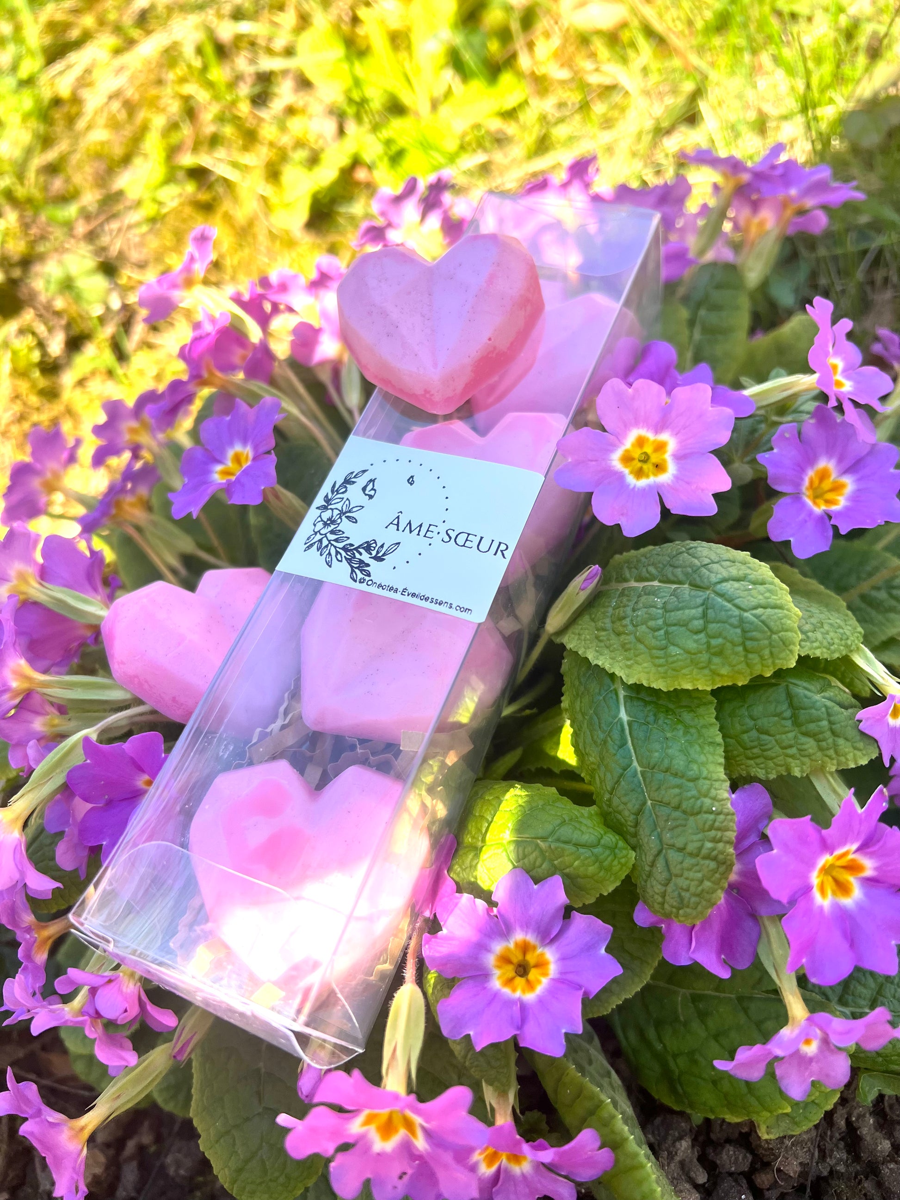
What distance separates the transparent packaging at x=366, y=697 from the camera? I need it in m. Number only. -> 0.239
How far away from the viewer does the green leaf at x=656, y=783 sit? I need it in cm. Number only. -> 23.5
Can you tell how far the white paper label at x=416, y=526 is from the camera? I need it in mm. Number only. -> 250
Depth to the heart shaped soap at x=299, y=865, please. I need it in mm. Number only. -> 229
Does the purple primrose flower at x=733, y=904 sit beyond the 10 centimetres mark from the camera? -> Yes
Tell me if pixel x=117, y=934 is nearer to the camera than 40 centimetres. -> Yes
